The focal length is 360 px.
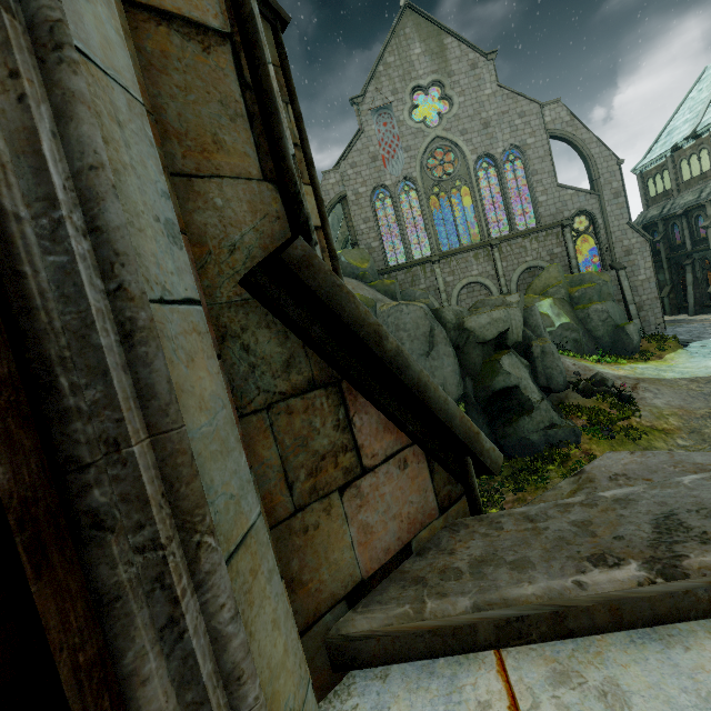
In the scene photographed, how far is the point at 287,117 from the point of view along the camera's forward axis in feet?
13.0

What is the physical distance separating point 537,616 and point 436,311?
15887 mm

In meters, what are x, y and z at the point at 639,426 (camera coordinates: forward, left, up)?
(15.94, -12.73, -3.16)

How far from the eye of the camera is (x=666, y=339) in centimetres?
2584

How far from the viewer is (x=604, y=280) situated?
2630cm

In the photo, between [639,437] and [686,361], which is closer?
[639,437]

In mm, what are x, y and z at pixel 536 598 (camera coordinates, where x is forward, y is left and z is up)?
(1414, -718, -966)

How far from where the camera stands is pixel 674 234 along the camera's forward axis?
31.9 meters

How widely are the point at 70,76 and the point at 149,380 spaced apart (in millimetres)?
663

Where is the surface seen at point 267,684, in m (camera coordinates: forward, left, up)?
(1.00, 0.25, -0.93)

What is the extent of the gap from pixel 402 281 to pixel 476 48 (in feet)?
62.6

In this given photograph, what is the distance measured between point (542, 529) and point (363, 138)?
111 feet

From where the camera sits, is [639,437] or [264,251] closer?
[264,251]

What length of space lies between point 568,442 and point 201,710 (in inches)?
684

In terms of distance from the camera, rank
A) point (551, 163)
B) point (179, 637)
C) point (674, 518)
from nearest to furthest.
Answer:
point (179, 637)
point (674, 518)
point (551, 163)

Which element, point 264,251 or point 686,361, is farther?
point 686,361

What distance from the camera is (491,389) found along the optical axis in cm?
1596

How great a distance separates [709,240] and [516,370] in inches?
1020

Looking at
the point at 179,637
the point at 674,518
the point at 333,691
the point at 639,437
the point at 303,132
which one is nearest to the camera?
the point at 179,637

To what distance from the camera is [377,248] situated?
30.6 meters

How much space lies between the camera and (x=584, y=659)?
1356 mm

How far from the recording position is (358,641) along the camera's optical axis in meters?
1.47

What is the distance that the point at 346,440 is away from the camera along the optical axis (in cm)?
166
